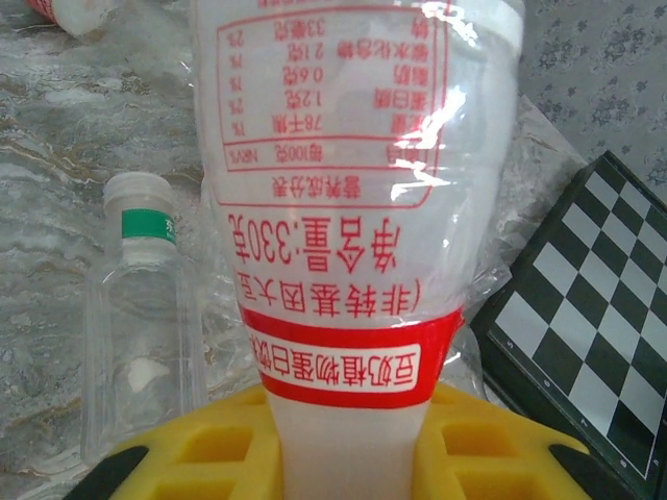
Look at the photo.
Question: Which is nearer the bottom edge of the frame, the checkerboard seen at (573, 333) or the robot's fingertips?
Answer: The robot's fingertips are nearer the bottom of the frame than the checkerboard seen at (573, 333).

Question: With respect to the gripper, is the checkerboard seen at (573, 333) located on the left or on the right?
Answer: Should be right.

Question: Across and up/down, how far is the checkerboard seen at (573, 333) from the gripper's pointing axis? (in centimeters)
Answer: Go 19.3cm to the right and 13.8cm down.

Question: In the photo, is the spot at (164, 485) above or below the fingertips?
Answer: The spot at (164, 485) appears below the fingertips in the photo.

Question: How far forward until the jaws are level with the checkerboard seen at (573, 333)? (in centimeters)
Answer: About 21.0cm, forward only.

